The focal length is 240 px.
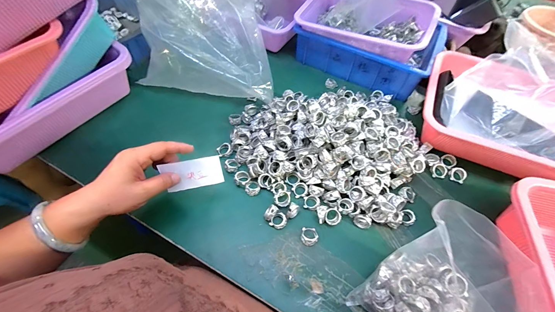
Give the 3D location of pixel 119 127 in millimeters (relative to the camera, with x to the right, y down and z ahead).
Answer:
(-303, -56, 469)

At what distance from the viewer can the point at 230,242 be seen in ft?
1.167

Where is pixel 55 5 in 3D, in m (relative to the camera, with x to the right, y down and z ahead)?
(-0.299, -0.203, 0.331)

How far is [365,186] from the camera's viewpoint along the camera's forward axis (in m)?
0.369

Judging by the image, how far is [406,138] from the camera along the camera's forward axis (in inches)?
16.56

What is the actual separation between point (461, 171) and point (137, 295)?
497mm

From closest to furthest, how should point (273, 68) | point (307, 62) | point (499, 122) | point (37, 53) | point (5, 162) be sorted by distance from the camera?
point (37, 53) < point (5, 162) < point (499, 122) < point (307, 62) < point (273, 68)

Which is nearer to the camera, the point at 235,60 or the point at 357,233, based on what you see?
the point at 357,233

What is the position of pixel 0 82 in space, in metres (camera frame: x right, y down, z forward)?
(-0.351, -0.093, 0.310)

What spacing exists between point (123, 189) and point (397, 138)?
1.334 ft

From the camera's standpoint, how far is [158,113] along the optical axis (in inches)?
19.34

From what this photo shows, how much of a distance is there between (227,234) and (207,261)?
0.144ft

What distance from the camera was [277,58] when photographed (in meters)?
0.612

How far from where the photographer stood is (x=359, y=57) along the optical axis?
1.667 feet

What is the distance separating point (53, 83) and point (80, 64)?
49 mm

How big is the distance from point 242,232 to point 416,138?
1.125 ft

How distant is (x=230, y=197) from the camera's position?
396 mm

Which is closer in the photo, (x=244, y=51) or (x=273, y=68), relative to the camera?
(x=244, y=51)

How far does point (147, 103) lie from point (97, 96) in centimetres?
8.5

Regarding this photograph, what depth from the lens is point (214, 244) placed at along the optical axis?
355mm

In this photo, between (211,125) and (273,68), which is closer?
(211,125)

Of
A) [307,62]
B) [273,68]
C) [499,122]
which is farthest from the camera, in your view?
[273,68]

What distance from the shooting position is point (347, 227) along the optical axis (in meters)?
0.372
